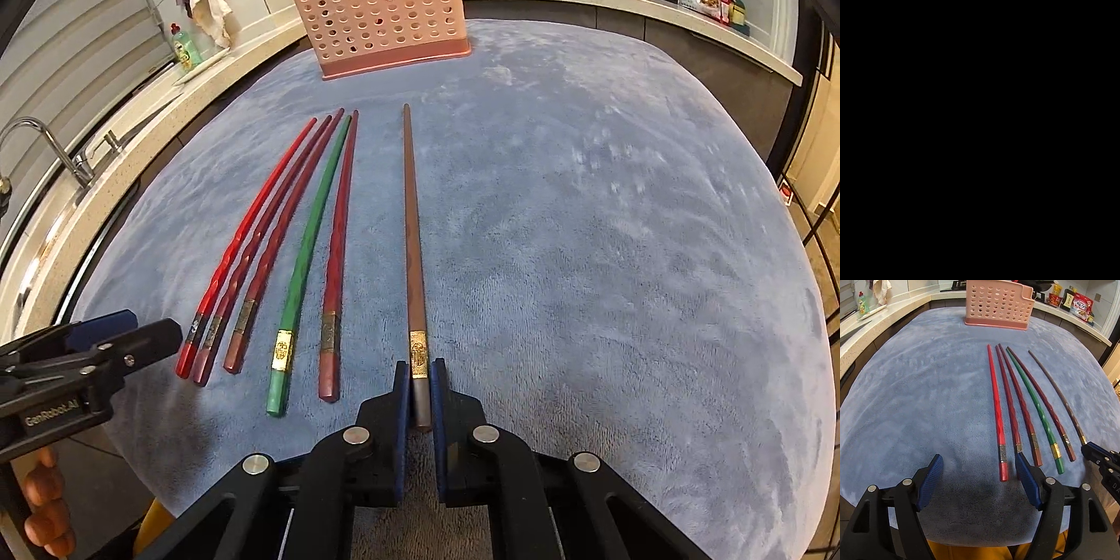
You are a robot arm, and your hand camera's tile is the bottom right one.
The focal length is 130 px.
1. Length of the straight line joining the blue cloth @ <912, 400> and pixel <915, 330> (inches)? Leave out the unit.
10.3
2. Which is closer to where the photo was taken from, pixel <915, 330> or pixel <982, 498>?
pixel <982, 498>
3. distance pixel <982, 498> and pixel <1013, 444>
Report lengths in inches. Leave out the unit.
2.7
4. Give an estimate of the distance between pixel <907, 435> and pixel <960, 519>. Report lengths in inches. Leave out the unit.
4.4
5. Out of pixel <988, 319> and the blue cloth @ <912, 400>, which is closer in?
blue cloth @ <912, 400>
6. which is nearer, pixel <1013, 444> or pixel <960, 519>
pixel <960, 519>
7. Give me the difference in range between pixel <884, 390> and pixel <907, 435>, the first being farther. Report lengths in inches. Leave out the unit.
1.1
